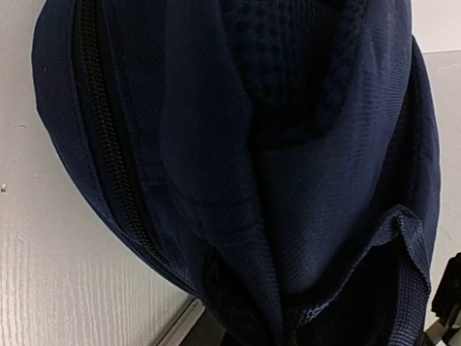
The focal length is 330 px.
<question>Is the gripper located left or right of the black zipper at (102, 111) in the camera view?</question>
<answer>Right.</answer>
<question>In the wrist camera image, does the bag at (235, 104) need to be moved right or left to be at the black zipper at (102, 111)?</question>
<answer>Left.</answer>
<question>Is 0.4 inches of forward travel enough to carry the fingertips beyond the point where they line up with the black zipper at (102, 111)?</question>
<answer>No.</answer>
